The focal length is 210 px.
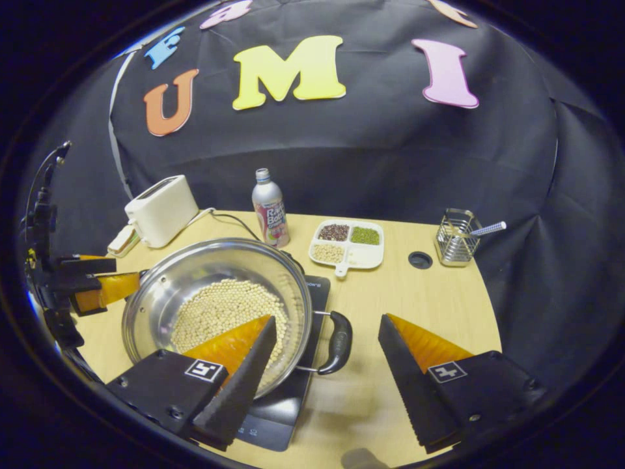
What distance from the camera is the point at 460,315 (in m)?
0.270

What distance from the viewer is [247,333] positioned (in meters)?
0.117

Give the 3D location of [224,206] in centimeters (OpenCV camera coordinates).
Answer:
(-35.1, -12.9, 78.4)

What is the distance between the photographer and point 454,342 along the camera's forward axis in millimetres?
233

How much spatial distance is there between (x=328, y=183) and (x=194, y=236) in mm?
454

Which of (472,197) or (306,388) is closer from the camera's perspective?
(306,388)

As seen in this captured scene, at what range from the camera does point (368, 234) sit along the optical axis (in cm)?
47.4

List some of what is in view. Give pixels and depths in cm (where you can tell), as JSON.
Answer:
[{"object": "pot", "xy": [201, 266], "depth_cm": 29.5}, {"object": "wire holder", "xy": [457, 238]}, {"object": "cooktop", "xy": [274, 413]}]

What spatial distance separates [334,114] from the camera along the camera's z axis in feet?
1.614

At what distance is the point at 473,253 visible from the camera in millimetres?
326

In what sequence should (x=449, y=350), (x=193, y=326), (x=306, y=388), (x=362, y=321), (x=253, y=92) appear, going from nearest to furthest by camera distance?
(x=449, y=350) → (x=306, y=388) → (x=193, y=326) → (x=362, y=321) → (x=253, y=92)

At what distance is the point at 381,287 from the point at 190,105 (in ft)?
2.886

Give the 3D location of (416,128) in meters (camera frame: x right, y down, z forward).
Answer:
(0.272, -0.328, 0.447)

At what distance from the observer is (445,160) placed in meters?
0.473

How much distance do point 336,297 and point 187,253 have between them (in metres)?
0.263

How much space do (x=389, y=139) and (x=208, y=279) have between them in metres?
0.564

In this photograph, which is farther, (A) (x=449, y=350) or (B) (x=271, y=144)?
(B) (x=271, y=144)

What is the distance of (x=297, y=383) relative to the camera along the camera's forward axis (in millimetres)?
194
